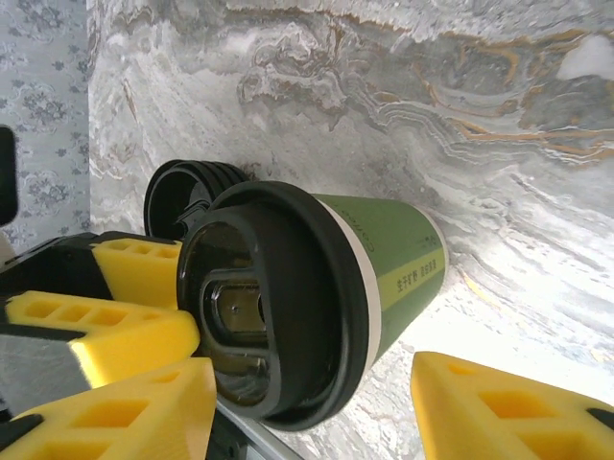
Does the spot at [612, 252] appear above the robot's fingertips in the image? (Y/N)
Y
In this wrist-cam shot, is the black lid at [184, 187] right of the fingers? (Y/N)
N
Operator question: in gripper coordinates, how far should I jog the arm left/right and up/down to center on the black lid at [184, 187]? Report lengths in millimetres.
left by 95 millimetres; down by 21 millimetres
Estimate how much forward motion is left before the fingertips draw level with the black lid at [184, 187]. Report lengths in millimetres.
around 206 millimetres
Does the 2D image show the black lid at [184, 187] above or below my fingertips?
above
